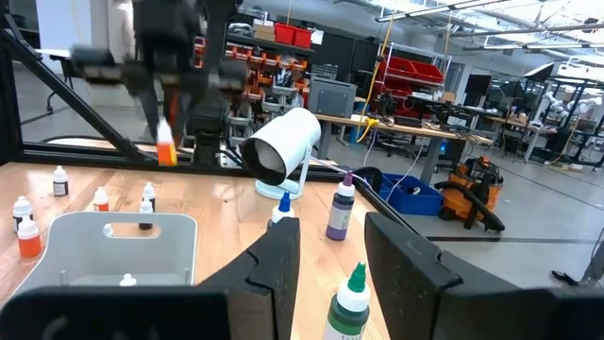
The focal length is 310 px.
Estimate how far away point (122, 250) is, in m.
0.339
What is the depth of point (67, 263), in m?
0.319
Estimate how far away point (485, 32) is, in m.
4.652
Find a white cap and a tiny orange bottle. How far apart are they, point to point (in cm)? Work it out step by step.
White cap: at (145, 204), depth: about 44.3 cm
Tiny orange bottle: at (28, 234), depth: about 34.9 cm
Offset across the image: about 9.1 cm
Depth offset = 44.3 - 34.9 = 9.4 cm
Distance = sqrt(offset across the image^2 + depth offset^2) = sqrt(9.1^2 + 9.4^2) = 13.1 cm
